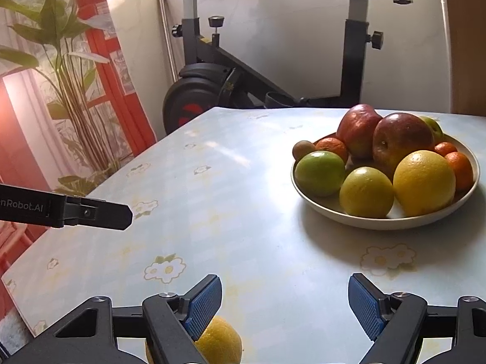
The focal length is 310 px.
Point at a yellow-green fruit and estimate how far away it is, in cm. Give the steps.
Location: (366, 192)
Edges: (340, 188), (394, 197)
Span in pixels = sqrt((394 - 340)^2 + (197 - 188)^2) = 55 px
Real span ≈ 4.7 cm
Distance from the camera = focal length * real span / span in pixels = 310 * 4.7 / 55 = 26.5 cm
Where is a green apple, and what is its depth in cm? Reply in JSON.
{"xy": [320, 173], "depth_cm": 29.4}
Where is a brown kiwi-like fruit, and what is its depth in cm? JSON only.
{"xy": [303, 149], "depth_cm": 32.6}
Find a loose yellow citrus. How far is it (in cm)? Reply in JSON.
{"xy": [220, 340], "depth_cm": 15.8}
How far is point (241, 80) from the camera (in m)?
0.977
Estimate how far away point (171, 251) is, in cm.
30.0
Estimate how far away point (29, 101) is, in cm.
55.0
